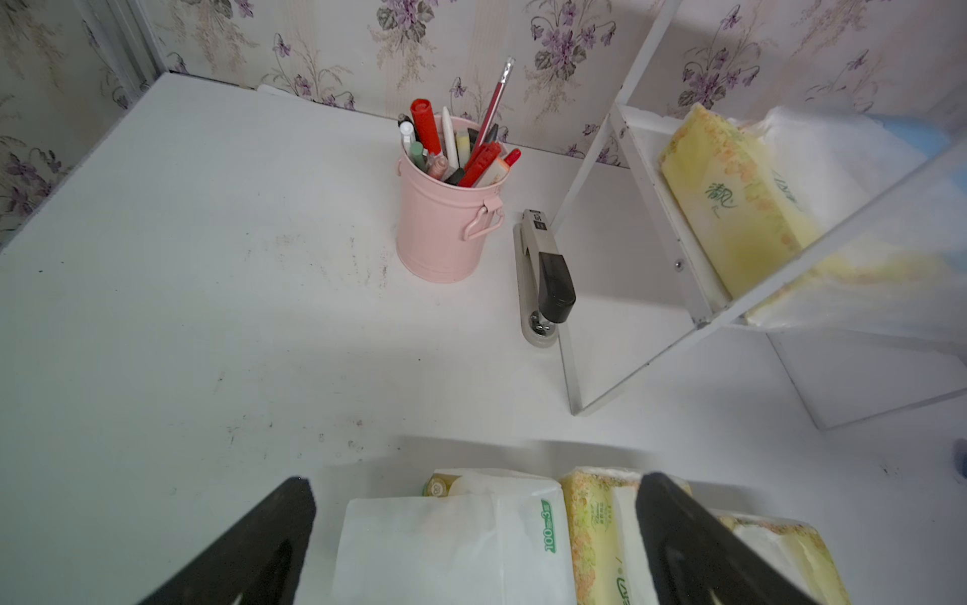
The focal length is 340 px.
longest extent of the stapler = 14 cm
